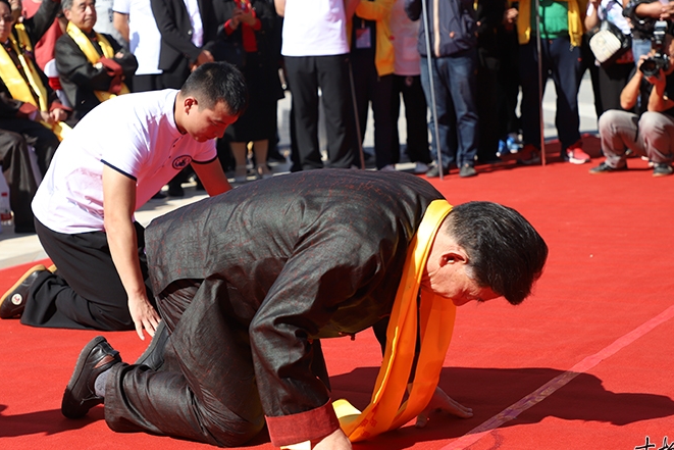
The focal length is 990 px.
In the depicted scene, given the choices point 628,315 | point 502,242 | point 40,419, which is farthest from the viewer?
point 628,315

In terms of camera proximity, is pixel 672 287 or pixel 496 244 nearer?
pixel 496 244

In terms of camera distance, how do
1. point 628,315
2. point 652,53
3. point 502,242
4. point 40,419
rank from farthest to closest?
point 652,53
point 628,315
point 40,419
point 502,242

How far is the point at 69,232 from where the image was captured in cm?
404

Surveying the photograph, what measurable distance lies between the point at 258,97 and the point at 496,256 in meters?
6.31

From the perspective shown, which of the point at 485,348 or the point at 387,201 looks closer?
the point at 387,201

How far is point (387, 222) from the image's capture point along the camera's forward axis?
234cm

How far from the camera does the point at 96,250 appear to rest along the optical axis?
4037 mm

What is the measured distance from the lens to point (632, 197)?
21.4 ft

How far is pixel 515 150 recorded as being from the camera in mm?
9858

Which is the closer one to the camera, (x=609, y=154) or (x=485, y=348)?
(x=485, y=348)

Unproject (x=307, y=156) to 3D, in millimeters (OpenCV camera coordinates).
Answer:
(-238, -551, 7936)

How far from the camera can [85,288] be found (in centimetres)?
406

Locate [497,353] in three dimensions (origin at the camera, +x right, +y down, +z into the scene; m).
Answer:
(0.56, 0.45, 3.46)

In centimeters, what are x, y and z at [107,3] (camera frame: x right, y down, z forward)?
(-189, -182, 811)

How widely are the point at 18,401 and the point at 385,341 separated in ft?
4.20

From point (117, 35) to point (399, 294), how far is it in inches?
248

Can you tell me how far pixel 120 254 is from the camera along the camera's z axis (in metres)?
3.35

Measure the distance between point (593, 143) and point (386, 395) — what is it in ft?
25.3

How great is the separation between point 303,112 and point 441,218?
18.5 feet

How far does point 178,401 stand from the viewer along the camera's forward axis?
8.90ft

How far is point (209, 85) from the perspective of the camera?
3.46m

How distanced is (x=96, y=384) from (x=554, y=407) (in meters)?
1.34
